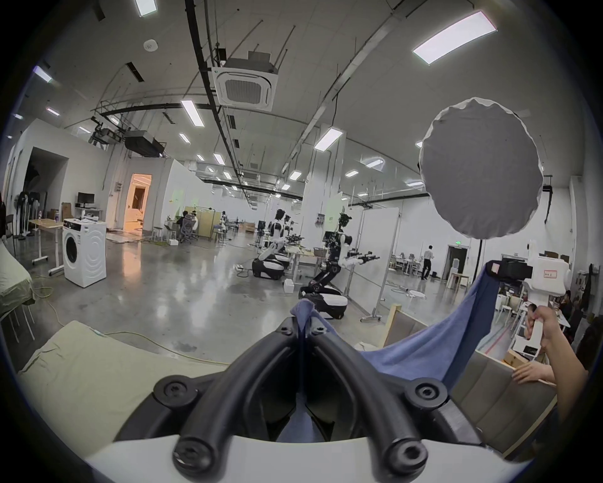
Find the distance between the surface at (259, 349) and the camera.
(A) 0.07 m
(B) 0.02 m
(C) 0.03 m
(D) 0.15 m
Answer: A
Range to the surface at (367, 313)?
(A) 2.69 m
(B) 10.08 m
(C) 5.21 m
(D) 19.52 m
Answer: A
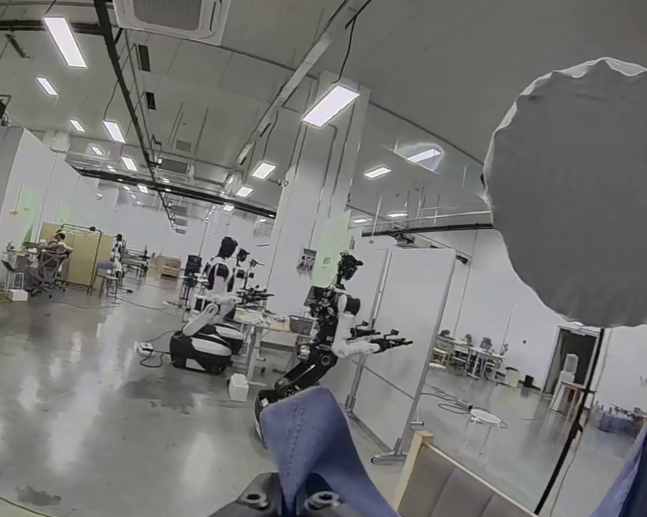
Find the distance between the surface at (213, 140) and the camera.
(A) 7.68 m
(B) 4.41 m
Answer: A
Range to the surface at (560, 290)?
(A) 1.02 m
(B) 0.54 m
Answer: A
